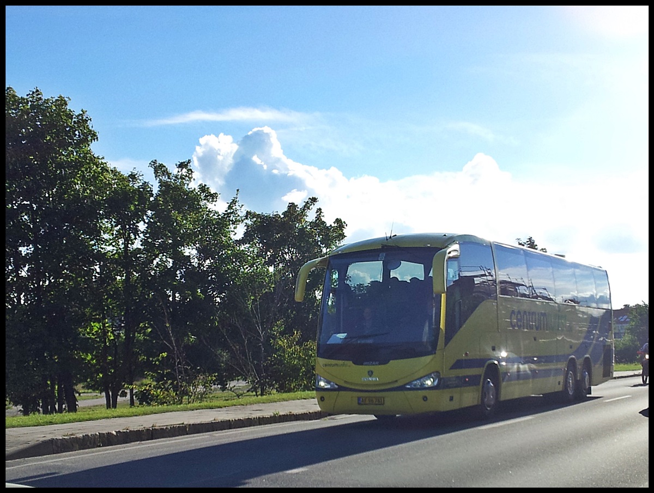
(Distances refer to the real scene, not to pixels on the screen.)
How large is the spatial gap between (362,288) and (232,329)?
85.3ft

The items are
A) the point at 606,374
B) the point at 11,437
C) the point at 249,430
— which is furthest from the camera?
the point at 606,374

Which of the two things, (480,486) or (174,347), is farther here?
(174,347)

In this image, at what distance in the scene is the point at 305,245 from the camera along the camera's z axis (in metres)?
51.3

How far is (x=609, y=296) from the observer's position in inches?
990

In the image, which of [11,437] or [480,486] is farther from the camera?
[11,437]

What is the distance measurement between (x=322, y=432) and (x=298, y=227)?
38077 mm

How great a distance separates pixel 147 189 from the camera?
40.7 metres

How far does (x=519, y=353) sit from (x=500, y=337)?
1195 mm

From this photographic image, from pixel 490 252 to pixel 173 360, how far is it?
2312 cm

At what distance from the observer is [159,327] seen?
126ft

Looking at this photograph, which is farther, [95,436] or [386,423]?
[386,423]

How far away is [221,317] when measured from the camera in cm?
3962

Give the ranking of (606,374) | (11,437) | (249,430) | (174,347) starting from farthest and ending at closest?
1. (174,347)
2. (606,374)
3. (249,430)
4. (11,437)

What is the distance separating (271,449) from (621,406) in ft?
35.4

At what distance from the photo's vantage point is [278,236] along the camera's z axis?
169ft

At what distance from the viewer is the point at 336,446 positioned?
11867 millimetres

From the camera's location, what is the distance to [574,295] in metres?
21.7

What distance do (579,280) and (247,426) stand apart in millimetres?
10819

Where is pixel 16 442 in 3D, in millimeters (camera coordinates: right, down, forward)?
(-4687, 2955, 12148)

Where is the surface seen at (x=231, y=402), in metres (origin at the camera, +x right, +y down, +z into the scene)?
(-2.45, 4.03, 20.70)

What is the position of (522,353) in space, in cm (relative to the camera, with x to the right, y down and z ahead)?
(431, 236, 1769)

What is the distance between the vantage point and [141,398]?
34.7 meters
